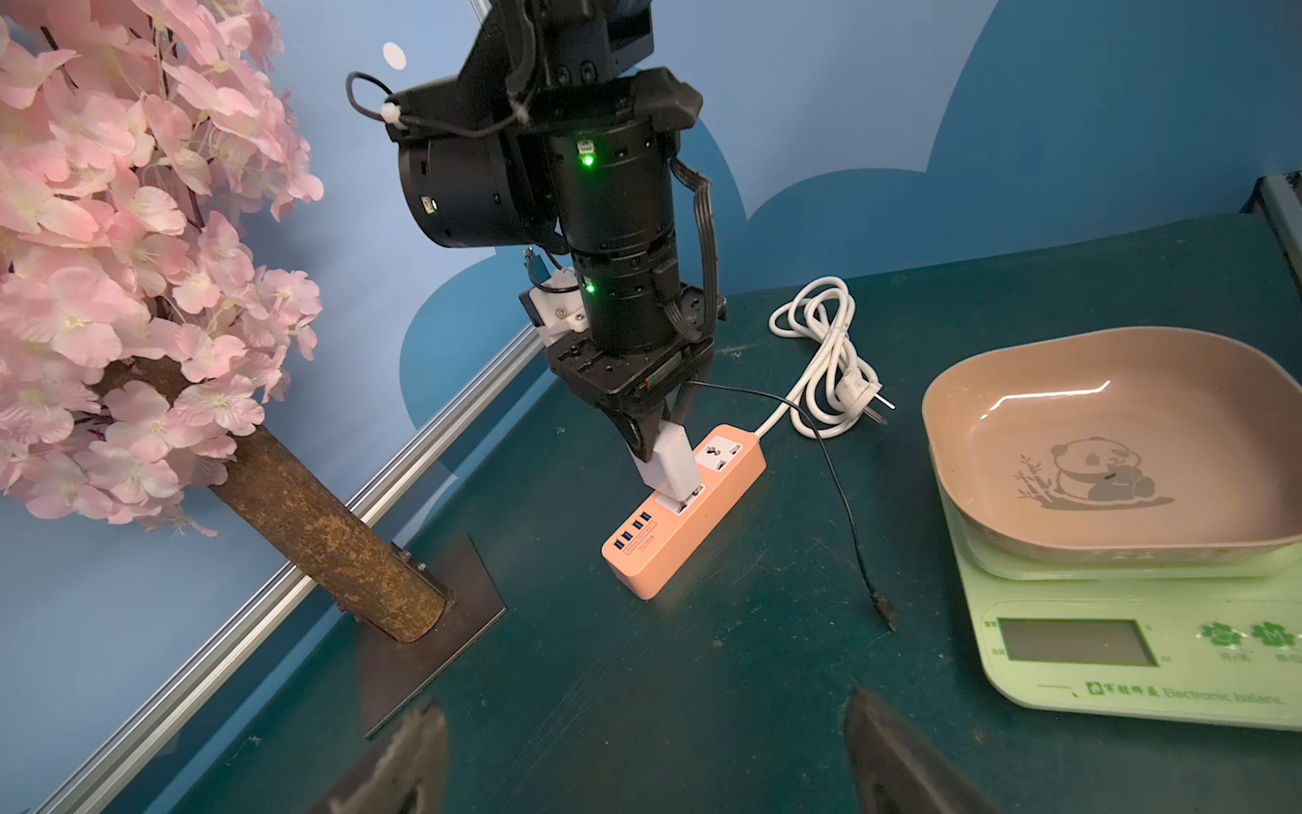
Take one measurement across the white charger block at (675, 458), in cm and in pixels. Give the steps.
Actual size ≈ 4.7 cm
Opposite edges: (652, 488), (689, 442)
Size in pixels = sqrt((689 - 652)^2 + (488 - 442)^2) = 59 px
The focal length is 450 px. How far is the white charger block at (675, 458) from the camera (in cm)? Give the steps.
Depth = focal length * actual size / size in pixels = 450 * 4.7 / 59 = 35.8 cm
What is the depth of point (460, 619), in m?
0.406
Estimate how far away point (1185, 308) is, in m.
0.336
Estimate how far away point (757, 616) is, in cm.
30.3
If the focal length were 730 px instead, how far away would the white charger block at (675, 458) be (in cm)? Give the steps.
Depth = focal length * actual size / size in pixels = 730 * 4.7 / 59 = 58.2 cm
